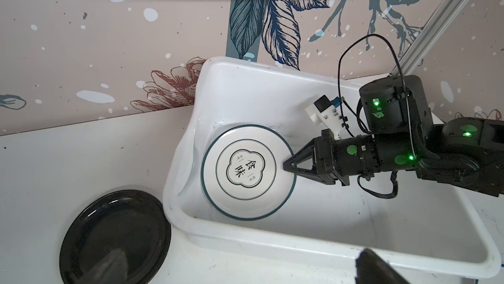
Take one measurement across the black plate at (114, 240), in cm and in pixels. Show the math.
Actual span ≈ 14.9 cm
Opposite edges: (67, 231), (167, 252)
Span in the image = √((167 - 67)² + (252 - 231)²) = 102 px
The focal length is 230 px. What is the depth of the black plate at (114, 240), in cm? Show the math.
Distance from the camera = focal length × actual span / span in the image = 230 × 14.9 / 102 = 33.6 cm
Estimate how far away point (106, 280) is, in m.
0.082
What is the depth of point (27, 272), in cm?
32.4
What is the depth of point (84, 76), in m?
0.443
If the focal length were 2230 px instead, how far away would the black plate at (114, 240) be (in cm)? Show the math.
Distance from the camera = focal length × actual span / span in the image = 2230 × 14.9 / 102 = 325.8 cm
